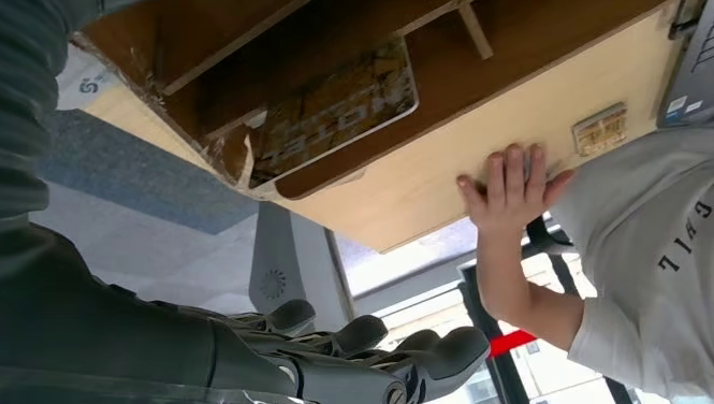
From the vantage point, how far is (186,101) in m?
0.18

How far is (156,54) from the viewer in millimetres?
169

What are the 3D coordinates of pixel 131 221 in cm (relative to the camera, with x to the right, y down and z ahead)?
(-91.7, 8.2, 188.1)

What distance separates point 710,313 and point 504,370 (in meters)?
3.03

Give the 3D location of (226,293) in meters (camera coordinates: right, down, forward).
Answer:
(-0.828, 0.584, 2.908)

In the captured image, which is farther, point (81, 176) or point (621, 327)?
point (81, 176)

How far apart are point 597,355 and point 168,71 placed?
0.83 metres

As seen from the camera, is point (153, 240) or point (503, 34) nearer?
point (503, 34)

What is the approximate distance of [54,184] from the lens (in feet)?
5.06

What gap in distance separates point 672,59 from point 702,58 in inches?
0.95

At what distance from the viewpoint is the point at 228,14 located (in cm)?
15.9

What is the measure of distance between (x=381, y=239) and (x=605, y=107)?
1.039 ft

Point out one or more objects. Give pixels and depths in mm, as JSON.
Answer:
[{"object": "wooden tray", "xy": [508, 11], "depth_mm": 169}]

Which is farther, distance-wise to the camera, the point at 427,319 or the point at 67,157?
the point at 427,319

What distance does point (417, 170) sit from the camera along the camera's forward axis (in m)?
0.51

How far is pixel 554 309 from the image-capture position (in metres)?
0.79

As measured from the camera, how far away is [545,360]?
345.1 cm

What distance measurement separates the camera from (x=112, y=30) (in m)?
0.16
